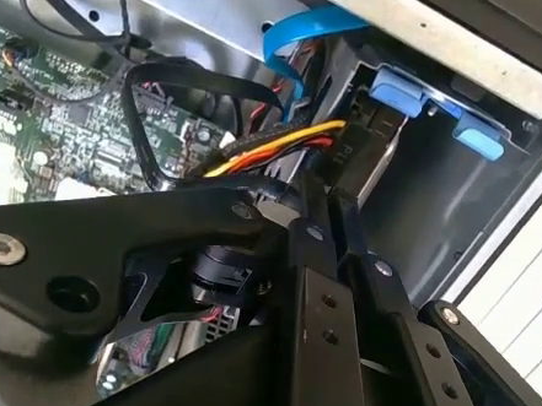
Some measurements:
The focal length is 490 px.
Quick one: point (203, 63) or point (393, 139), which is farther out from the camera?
Point (203, 63).
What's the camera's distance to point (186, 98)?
30.1 cm.
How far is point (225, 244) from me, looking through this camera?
10.3 cm.
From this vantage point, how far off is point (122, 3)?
27.5 cm.
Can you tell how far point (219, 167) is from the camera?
16.3 cm.
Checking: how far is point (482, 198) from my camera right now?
18.3 cm.
